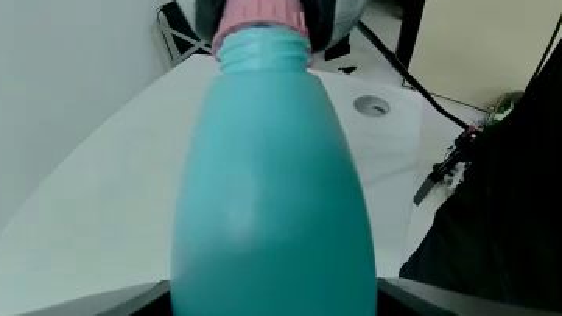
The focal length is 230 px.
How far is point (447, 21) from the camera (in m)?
1.21
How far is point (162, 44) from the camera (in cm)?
116.9
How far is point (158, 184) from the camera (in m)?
0.34
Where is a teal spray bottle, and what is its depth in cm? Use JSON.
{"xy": [273, 263], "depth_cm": 5.4}
